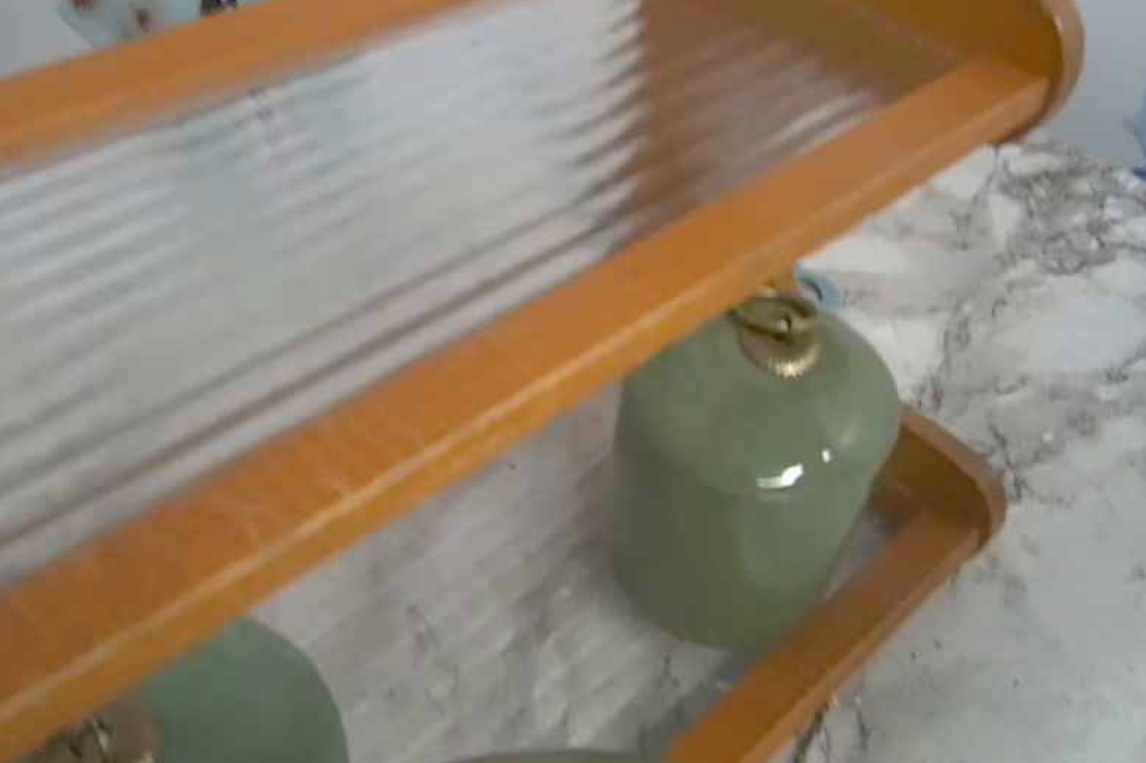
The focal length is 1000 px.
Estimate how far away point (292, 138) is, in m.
0.233
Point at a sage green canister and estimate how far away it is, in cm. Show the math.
Location: (760, 417)
Endpoints: (660, 626), (813, 299)
Apparent span = √((813 - 660)² + (626 - 299)²) = 361 px
Actual span ≈ 9.8 cm
Distance from the camera = focal length × actual span / apparent span = 1000 × 9.8 / 361 = 27.1 cm
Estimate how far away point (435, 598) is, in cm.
33.3
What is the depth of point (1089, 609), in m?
0.360
